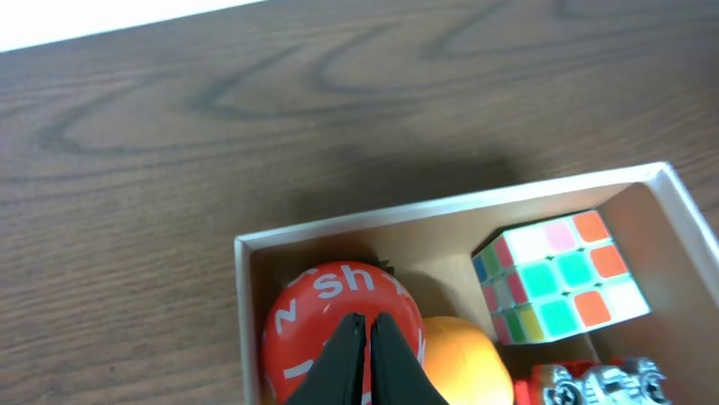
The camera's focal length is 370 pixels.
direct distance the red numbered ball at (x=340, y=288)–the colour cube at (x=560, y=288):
11.7 centimetres
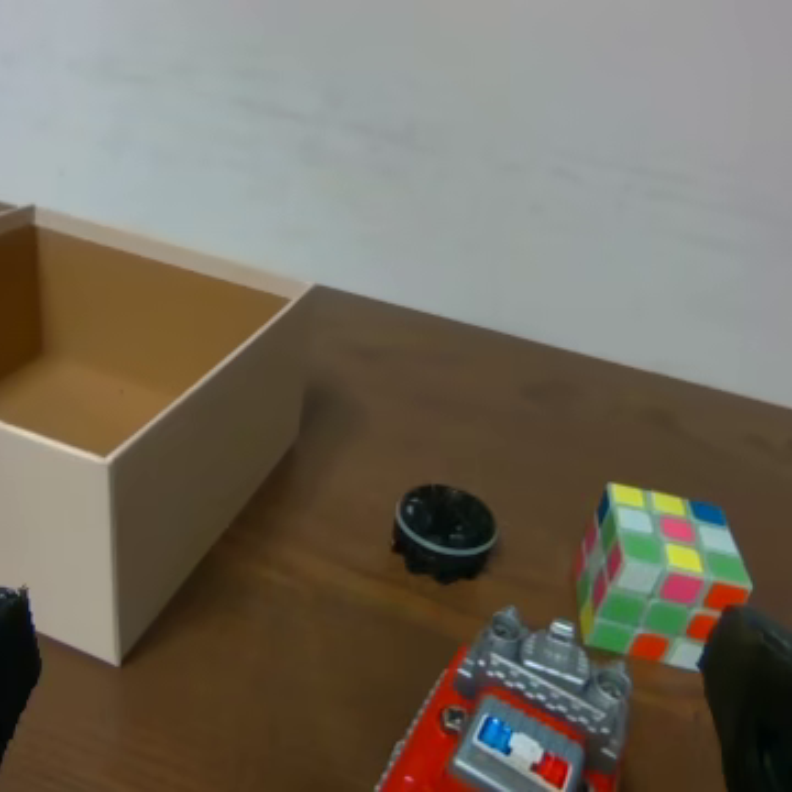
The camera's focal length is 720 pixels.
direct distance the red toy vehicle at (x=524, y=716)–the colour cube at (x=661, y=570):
11.8 centimetres
